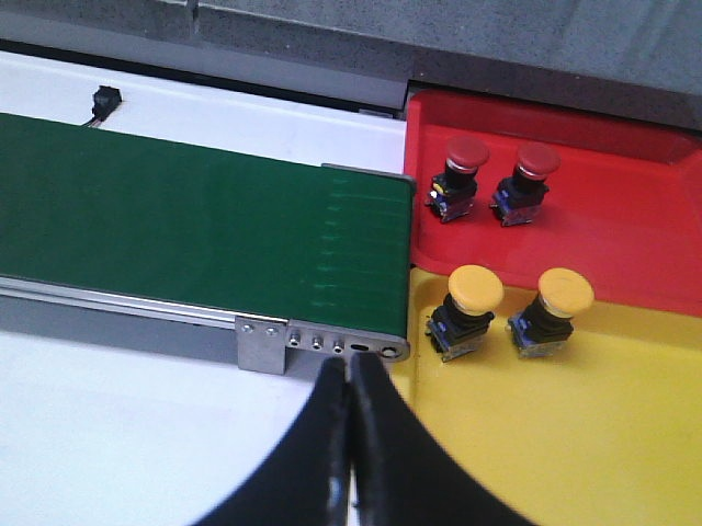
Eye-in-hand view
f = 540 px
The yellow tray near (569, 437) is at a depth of 38.0cm.
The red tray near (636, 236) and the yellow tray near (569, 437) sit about 23.3cm from each other.
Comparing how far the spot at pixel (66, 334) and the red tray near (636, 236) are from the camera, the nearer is the spot at pixel (66, 334).
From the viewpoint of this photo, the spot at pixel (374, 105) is 60.7cm away.
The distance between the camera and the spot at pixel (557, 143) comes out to 59.6cm.
